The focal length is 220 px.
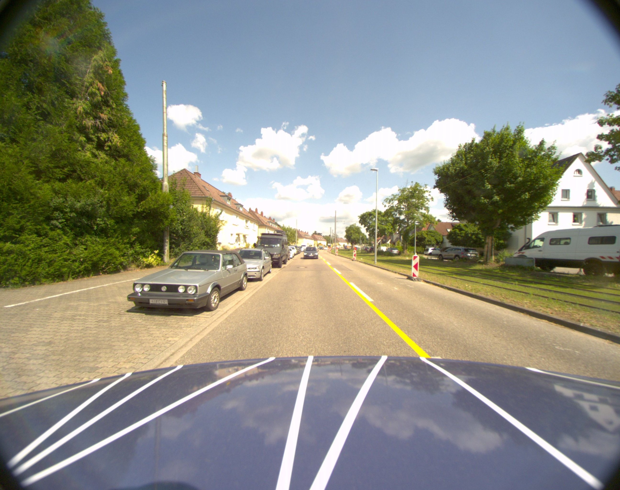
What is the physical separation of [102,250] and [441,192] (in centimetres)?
2640

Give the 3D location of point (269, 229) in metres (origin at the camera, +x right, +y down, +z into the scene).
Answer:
(-11.13, -4.72, 57.83)

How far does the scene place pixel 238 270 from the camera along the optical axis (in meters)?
7.15

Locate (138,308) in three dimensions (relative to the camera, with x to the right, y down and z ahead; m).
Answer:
(-3.47, 1.22, 4.36)

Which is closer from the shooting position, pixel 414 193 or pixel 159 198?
pixel 159 198

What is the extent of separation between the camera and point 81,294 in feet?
21.3

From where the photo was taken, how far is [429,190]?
35.3m

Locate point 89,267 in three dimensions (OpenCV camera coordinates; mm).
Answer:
(-8414, 742, 8244)

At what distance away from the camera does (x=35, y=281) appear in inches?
263

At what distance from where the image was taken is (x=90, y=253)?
8205 mm

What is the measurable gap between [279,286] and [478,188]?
1699 cm

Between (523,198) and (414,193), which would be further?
(414,193)

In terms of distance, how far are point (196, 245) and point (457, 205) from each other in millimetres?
21793

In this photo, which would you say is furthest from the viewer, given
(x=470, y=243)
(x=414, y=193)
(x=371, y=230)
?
(x=371, y=230)

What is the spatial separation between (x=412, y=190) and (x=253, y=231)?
94.9 ft

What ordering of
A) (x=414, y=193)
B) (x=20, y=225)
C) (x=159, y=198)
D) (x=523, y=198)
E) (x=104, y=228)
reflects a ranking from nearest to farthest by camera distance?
(x=20, y=225) → (x=104, y=228) → (x=159, y=198) → (x=523, y=198) → (x=414, y=193)

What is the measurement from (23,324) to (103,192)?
7.65 meters

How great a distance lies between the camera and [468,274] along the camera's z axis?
13722 mm

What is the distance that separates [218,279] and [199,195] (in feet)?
69.6

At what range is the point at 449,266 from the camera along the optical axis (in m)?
18.9

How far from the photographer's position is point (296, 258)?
2734cm

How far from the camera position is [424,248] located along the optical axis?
4900 cm
